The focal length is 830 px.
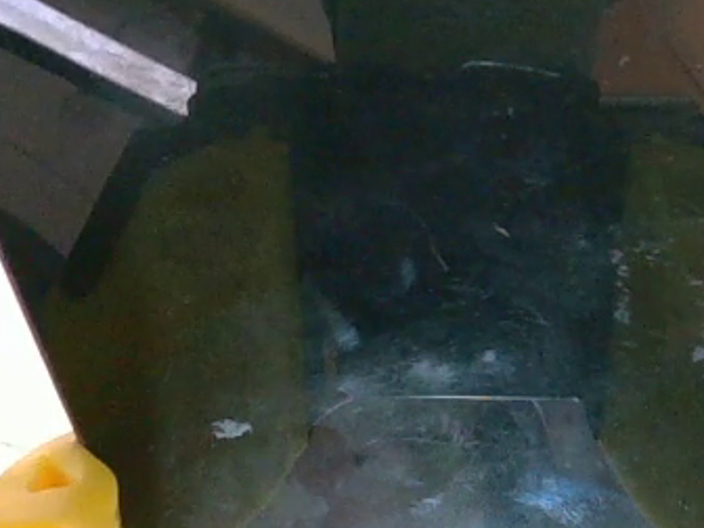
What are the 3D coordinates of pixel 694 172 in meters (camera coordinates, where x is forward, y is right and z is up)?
(0.067, 0.029, 0.008)

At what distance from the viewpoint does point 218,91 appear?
0.069 meters

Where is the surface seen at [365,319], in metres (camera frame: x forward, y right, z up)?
(0.077, 0.001, -0.005)

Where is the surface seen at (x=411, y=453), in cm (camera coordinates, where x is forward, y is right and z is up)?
(8.2, 0.6, -1.9)

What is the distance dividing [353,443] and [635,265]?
0.107 ft

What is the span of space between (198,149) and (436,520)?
1.75 inches

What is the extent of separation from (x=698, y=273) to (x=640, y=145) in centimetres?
1.3

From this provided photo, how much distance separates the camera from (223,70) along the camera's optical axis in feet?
0.224

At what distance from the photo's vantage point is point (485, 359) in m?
0.077

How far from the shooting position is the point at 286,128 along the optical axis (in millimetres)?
70

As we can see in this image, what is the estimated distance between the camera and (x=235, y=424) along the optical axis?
0.276 ft

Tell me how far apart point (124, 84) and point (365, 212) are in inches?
0.90

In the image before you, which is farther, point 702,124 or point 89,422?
point 89,422

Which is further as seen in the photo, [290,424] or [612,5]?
[290,424]

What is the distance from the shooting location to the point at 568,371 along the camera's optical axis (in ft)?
0.250

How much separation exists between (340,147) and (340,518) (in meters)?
0.040

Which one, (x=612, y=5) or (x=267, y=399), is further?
(x=267, y=399)

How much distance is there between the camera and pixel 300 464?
0.085 m

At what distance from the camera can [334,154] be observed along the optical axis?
7.0 centimetres

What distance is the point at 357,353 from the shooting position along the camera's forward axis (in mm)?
78
